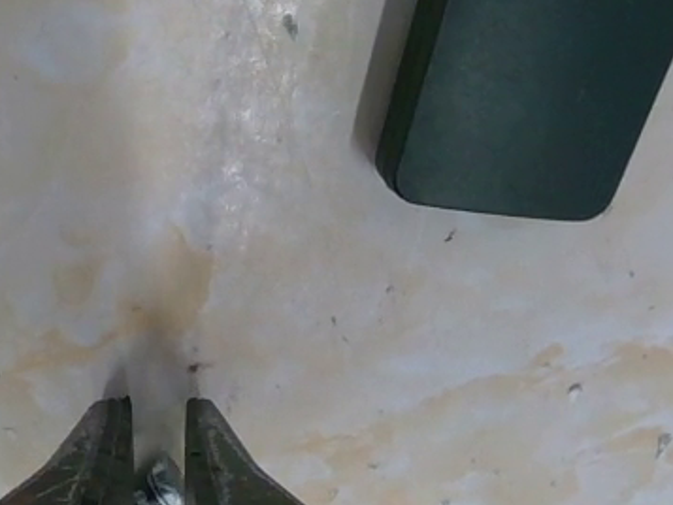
Could you estimate how far point (598, 417) is from the camera?
Answer: It's about 18.3 centimeters away.
Could you estimate how far point (393, 204) is from the camera?
Answer: It's about 14.3 centimeters away.
Could you estimate how far point (311, 16) is from the camera?
Answer: It's about 12.4 centimeters away.
Could you estimate how far point (198, 223) is from the camera?
Answer: It's about 13.3 centimeters away.
Could you estimate how far point (519, 187) is from the camera?
Answer: It's about 13.6 centimeters away.
Could you estimate how far point (511, 317) is from the camera?
Answer: It's about 16.3 centimeters away.
Along the viewing direction, how far away is point (336, 311)?
Answer: Point (336, 311) sits about 15.0 centimeters away.
